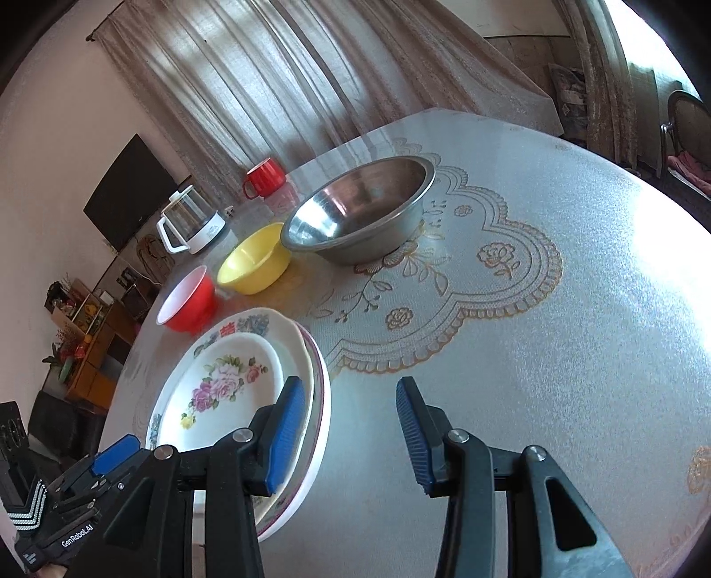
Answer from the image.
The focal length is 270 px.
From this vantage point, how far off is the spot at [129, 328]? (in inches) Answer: Around 89.8 in
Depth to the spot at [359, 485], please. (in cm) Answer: Around 13.6 cm
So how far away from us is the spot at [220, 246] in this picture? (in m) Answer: Around 0.589 m
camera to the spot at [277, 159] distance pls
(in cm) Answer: Around 159.5 cm
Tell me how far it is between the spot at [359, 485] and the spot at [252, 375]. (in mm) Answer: Around 122 mm
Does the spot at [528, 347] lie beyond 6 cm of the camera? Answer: Yes
